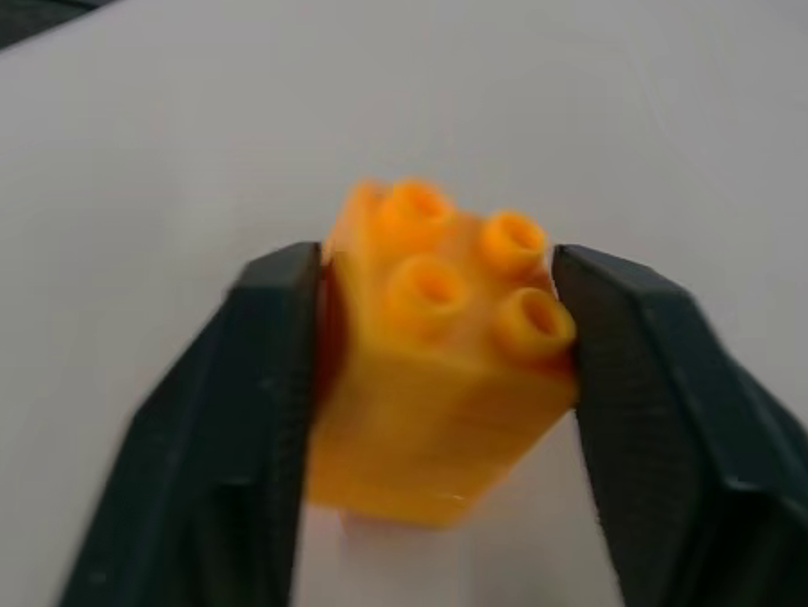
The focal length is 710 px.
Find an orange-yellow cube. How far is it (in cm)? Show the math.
Location: (437, 351)
Opposite edges: (341, 346), (571, 366)
Size in pixels = √((571 - 341)² + (366 - 346)²) = 231 px
True size ≈ 2.9 cm
Depth = focal length · true size / size in pixels = 710 · 2.9 / 231 = 8.9 cm
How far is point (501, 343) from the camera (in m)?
0.09
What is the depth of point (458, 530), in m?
0.10
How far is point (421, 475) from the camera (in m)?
0.10
